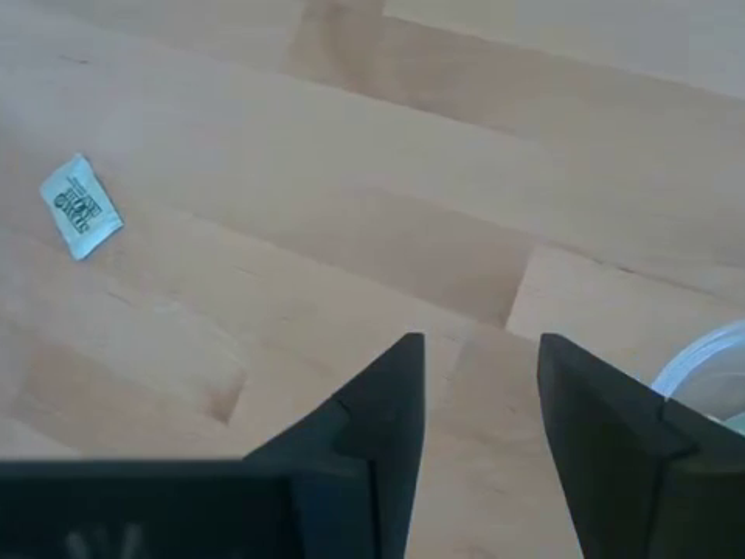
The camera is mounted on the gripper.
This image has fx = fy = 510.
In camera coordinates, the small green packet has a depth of 29.7 cm.
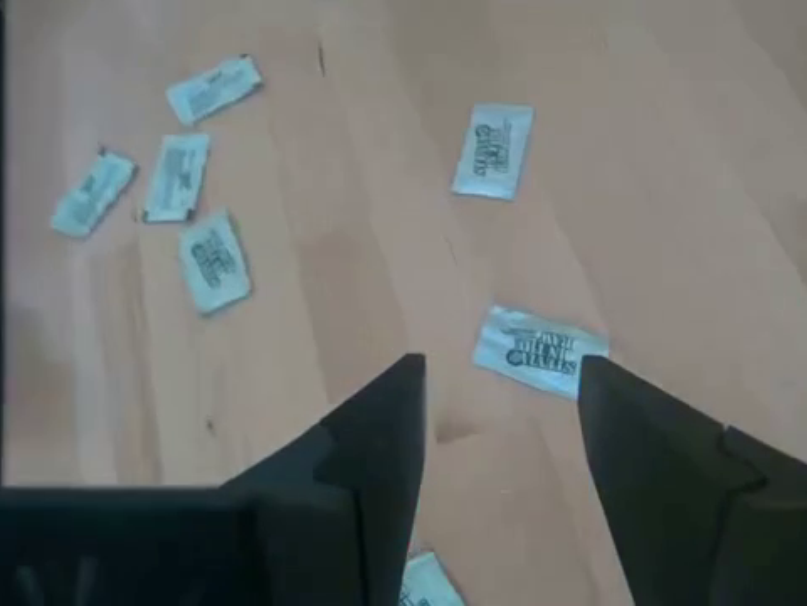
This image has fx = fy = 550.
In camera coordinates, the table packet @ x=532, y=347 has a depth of 26.7 cm.
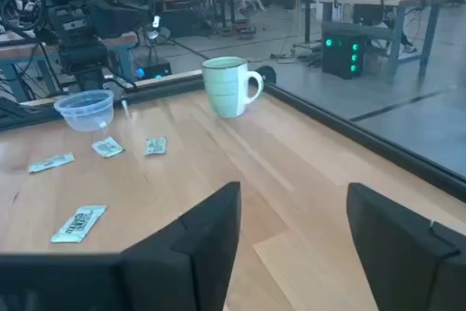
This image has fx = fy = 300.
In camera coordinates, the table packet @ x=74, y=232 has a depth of 33.9 cm.
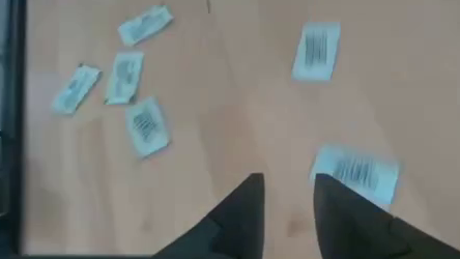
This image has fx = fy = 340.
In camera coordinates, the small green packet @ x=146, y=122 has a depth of 31.4 cm.
